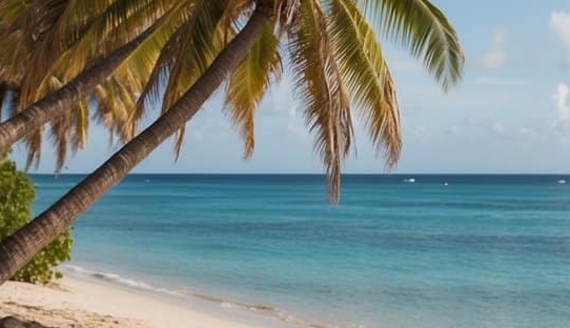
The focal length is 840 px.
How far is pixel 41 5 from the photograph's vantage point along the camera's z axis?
33.9ft

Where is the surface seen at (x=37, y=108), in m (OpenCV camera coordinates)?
(-2.58, -0.61, 9.28)

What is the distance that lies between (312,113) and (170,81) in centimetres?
191

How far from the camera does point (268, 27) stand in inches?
438

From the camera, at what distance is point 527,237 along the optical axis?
39708mm

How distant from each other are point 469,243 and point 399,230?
349 inches

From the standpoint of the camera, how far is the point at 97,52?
11.4 m

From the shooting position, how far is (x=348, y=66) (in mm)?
10706

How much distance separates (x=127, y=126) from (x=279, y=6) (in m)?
5.22

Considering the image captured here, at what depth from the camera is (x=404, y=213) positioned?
63760mm

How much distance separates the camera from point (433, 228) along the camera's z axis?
152ft

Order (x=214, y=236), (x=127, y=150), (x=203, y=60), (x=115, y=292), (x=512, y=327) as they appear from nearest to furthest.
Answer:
(x=127, y=150)
(x=203, y=60)
(x=512, y=327)
(x=115, y=292)
(x=214, y=236)

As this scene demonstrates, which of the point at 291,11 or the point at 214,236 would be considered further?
the point at 214,236

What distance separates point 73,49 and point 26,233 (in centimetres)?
302

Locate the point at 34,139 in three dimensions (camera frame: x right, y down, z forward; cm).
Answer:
(-336, -37, 1199)

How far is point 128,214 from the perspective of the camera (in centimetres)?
6450

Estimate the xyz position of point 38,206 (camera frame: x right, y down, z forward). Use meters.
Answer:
(-18.04, 2.95, 66.02)

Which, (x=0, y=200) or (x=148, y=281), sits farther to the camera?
(x=148, y=281)

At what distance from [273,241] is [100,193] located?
1187 inches

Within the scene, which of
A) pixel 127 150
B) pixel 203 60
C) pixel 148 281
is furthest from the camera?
pixel 148 281

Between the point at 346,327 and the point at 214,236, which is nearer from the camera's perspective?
the point at 346,327

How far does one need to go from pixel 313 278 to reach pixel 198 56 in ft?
48.0

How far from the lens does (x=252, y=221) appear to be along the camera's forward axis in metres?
55.4
